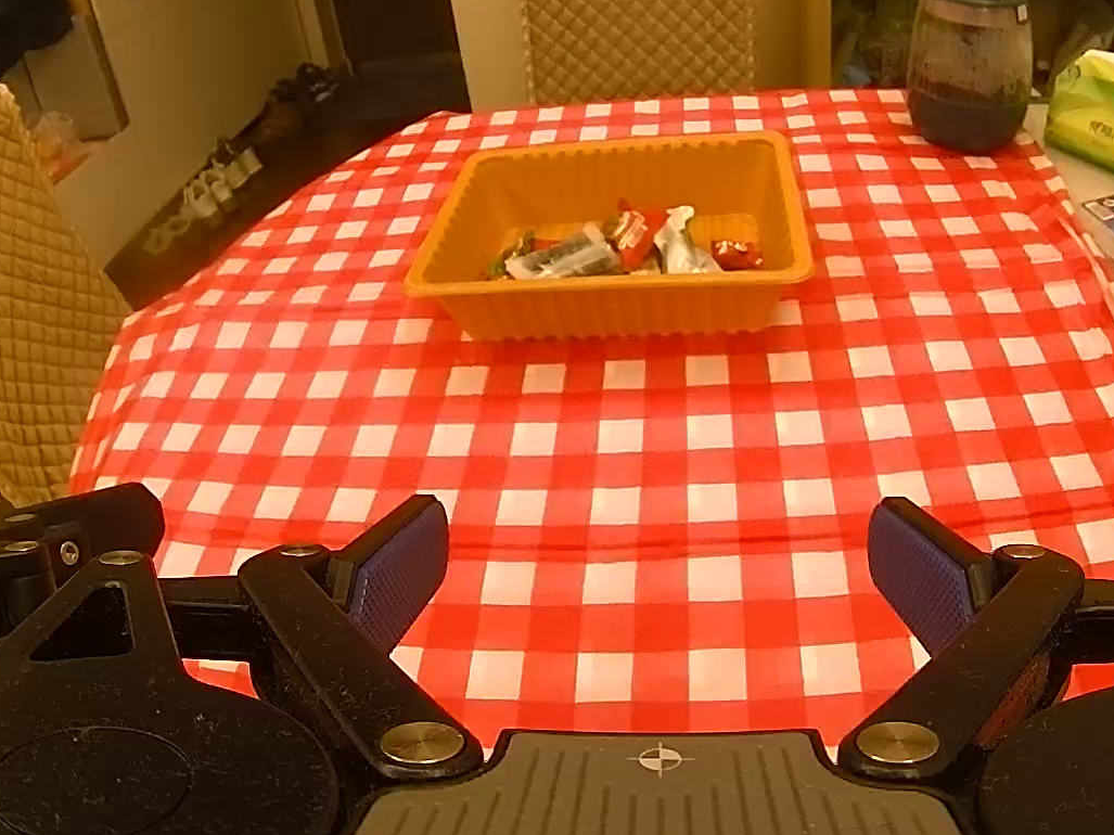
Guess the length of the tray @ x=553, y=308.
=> 27.3 centimeters
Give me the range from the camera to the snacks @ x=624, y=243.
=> 60.9 centimeters
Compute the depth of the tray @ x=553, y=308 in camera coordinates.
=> 54.2 centimeters
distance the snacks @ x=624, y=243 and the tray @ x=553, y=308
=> 9.5 centimeters
